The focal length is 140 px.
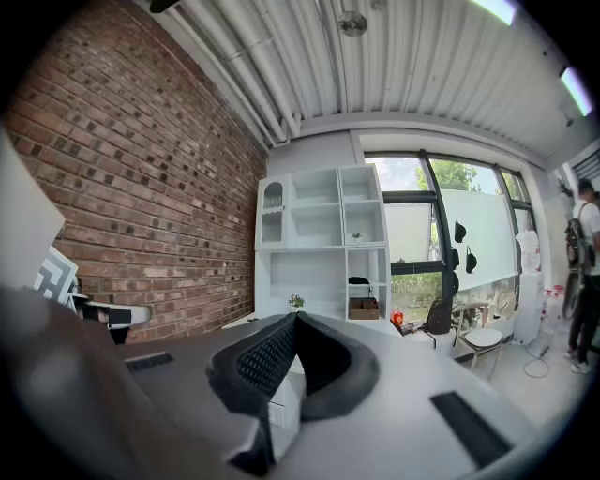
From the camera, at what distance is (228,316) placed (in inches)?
35.49

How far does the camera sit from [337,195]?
1216 millimetres

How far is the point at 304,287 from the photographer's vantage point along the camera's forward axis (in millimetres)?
1275

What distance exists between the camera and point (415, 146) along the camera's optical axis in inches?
52.34

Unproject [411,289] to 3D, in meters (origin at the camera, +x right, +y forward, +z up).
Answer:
(1.235, 1.296, -0.520)

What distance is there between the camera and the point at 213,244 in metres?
0.837

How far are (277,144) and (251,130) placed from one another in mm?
318

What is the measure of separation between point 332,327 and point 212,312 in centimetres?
98.7

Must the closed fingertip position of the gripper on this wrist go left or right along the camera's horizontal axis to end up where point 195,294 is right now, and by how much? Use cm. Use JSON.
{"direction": "left", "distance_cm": 59.0}

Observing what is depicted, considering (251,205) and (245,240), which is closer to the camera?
(245,240)

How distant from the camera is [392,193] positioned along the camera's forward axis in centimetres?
141.5

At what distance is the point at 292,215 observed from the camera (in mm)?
1154

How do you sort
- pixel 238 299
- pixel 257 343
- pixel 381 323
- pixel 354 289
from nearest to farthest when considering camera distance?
pixel 257 343, pixel 381 323, pixel 238 299, pixel 354 289

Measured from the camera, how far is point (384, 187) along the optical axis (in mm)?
1521

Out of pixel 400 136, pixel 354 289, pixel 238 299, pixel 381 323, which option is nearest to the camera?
pixel 381 323

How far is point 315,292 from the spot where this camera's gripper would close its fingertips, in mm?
1212

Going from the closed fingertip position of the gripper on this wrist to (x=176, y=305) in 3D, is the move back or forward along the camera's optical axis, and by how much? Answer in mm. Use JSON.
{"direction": "forward", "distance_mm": 445}

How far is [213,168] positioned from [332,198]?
3.219 ft

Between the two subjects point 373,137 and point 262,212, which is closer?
point 262,212

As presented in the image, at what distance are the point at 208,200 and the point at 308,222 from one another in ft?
2.687

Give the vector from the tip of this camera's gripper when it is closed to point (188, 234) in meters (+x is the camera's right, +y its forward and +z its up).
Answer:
(-0.609, 0.560, 0.096)

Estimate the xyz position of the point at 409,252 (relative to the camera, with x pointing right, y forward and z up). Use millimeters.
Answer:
(1248, 1383, -116)

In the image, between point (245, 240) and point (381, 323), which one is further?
point (245, 240)

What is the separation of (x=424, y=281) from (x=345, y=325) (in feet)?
5.997

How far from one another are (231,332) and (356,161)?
65.19 inches

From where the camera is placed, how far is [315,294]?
1237mm

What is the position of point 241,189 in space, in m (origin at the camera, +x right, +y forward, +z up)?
(-0.501, 1.119, 0.451)
